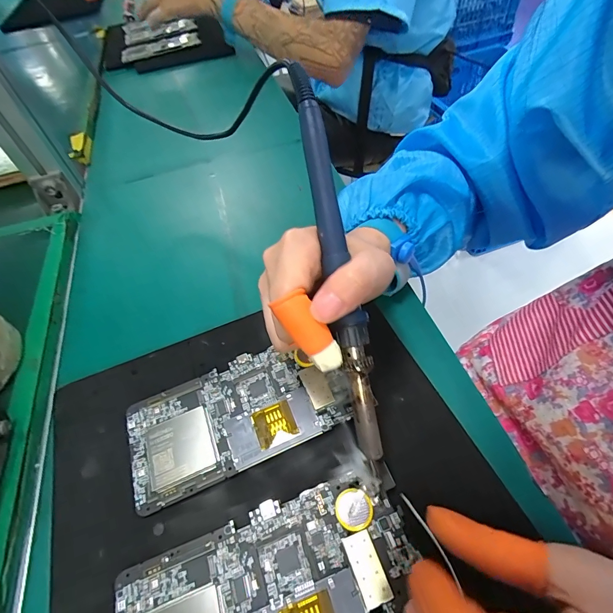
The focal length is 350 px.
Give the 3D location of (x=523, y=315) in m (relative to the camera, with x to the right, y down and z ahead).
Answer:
(0.220, 0.009, 0.359)

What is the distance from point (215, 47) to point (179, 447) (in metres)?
0.743

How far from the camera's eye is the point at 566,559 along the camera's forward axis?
143 mm

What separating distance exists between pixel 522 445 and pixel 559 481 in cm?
3.6

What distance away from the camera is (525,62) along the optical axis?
0.822 ft

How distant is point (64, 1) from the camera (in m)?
1.124

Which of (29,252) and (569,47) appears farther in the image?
(29,252)

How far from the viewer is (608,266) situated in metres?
0.319

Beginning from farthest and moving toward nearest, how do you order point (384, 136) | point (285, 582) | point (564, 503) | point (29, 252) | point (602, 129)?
point (384, 136) → point (29, 252) → point (564, 503) → point (602, 129) → point (285, 582)

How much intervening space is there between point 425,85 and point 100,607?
0.940 meters

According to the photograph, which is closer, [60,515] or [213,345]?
[60,515]

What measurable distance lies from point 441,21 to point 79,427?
878 millimetres

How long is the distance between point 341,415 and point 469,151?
252 millimetres

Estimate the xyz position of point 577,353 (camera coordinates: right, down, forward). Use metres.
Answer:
(0.211, 0.037, 0.276)

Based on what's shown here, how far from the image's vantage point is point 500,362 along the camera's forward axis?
340mm

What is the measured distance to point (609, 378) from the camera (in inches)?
9.90

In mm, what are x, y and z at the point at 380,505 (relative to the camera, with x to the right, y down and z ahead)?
(41, 109, 194)

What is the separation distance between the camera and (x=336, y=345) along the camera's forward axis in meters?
0.184

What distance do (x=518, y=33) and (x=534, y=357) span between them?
1586mm

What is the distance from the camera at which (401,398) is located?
0.237 metres

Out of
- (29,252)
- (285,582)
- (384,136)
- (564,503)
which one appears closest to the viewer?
(285,582)

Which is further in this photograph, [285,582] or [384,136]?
[384,136]

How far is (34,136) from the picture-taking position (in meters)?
0.374
